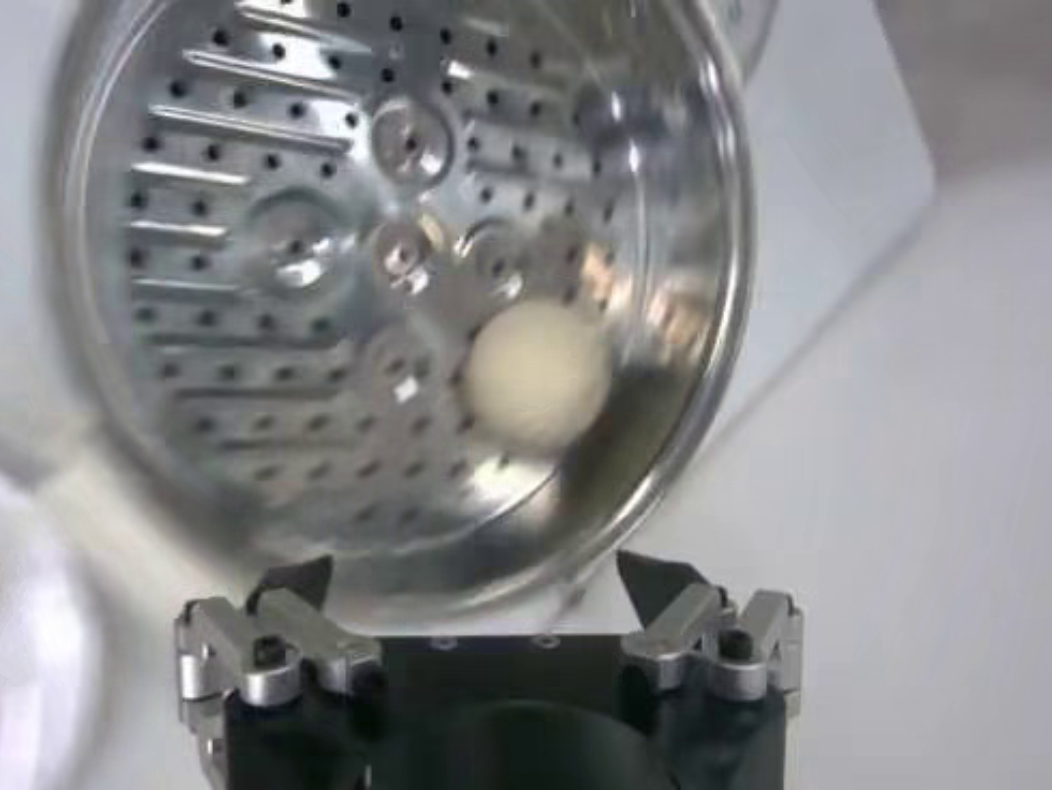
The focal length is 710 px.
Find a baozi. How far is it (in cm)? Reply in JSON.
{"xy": [537, 370], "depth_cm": 33.3}
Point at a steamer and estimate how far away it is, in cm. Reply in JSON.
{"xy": [293, 239], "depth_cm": 31.4}
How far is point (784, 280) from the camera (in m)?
0.632
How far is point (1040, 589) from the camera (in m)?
0.409
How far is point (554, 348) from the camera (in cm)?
33.5
